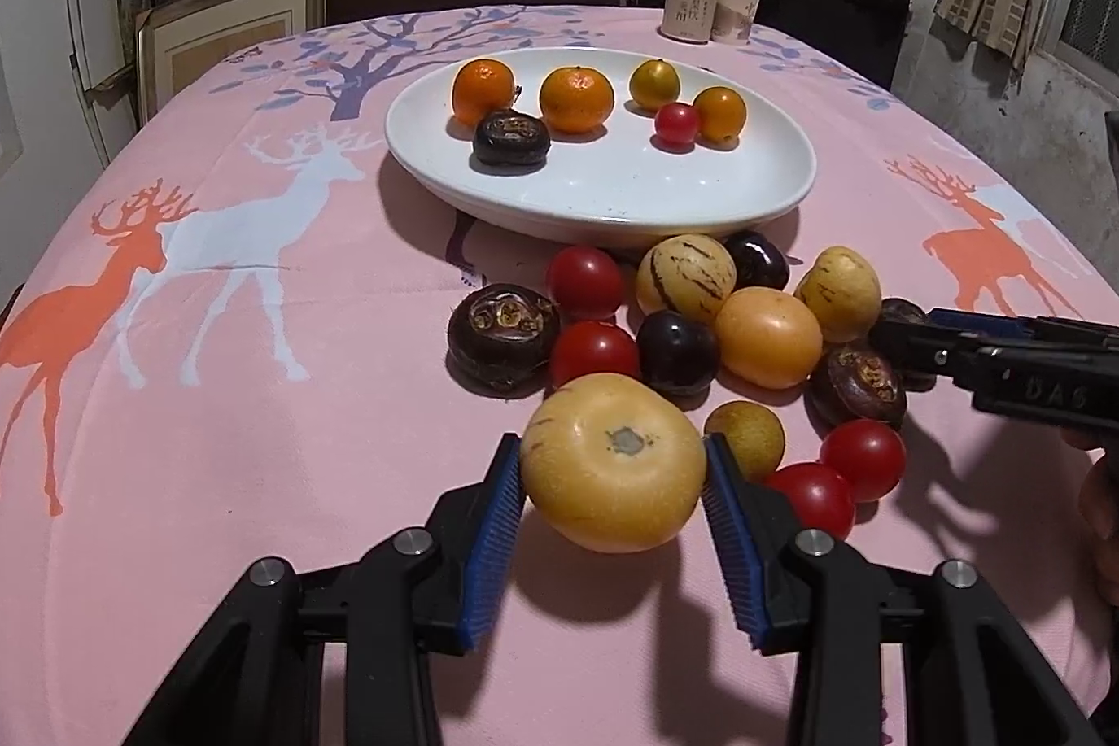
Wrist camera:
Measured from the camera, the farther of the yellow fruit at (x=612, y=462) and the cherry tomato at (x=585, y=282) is the cherry tomato.
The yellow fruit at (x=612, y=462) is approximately 0.04 metres in width.
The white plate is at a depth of 0.26 metres.
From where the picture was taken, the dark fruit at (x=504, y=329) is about 0.17 metres away.
